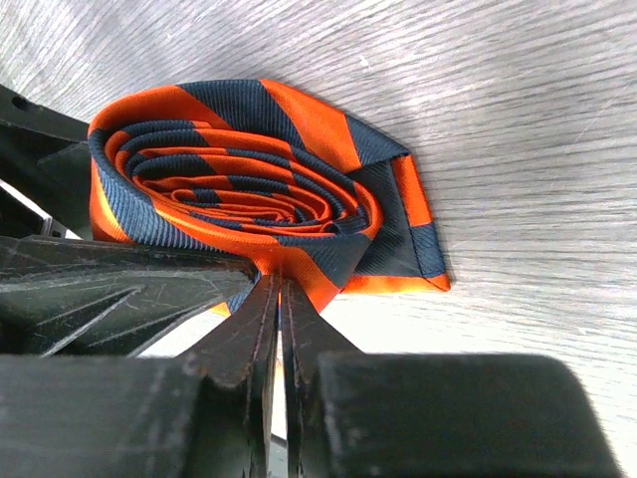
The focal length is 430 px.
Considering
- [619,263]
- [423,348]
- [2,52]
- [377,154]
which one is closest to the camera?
[619,263]

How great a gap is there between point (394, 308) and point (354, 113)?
77 millimetres

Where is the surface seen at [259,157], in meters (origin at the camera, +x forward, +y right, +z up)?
(0.144, -0.020, 0.027)

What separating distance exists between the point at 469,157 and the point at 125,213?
0.330 feet

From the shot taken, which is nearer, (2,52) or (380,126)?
(380,126)

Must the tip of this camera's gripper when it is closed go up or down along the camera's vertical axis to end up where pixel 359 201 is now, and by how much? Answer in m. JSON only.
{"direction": "up", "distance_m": 0.030}

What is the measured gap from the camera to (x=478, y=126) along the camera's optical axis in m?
0.122

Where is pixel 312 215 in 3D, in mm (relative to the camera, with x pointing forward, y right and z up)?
(147, -3, 8)

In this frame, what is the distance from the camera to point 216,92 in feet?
0.477

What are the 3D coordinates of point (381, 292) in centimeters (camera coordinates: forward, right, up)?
(16.5, 2.3, -2.0)

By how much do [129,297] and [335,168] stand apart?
7.9 cm

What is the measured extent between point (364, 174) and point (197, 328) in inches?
7.95

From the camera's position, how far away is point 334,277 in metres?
0.141

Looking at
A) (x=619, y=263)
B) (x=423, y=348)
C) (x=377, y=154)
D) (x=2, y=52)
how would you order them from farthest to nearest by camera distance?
(x=2, y=52)
(x=423, y=348)
(x=377, y=154)
(x=619, y=263)

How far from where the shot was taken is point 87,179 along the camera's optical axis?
15.4cm

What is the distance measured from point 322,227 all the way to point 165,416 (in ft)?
0.359

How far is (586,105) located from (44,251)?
0.143 m

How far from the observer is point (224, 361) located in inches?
3.04

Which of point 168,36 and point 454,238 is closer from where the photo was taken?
point 454,238

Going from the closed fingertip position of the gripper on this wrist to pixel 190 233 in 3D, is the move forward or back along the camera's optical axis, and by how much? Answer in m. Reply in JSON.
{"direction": "back", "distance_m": 0.026}

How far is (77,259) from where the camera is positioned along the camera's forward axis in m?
0.116

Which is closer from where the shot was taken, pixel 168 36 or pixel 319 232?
pixel 319 232

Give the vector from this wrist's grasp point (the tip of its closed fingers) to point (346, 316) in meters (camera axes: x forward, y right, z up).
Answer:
(0.044, 0.027, -0.017)

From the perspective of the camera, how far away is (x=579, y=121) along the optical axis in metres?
0.107

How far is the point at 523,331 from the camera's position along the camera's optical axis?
0.466ft

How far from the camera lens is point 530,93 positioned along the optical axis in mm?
111

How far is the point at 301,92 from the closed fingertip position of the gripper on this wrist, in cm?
6.9
